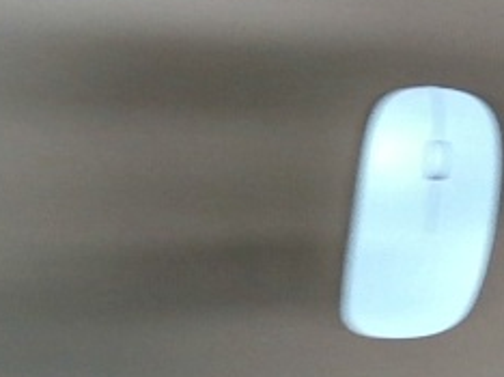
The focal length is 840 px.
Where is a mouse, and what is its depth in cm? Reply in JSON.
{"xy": [425, 203], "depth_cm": 33.6}
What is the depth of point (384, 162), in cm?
33.1
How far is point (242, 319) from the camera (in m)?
0.360
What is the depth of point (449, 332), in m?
0.382
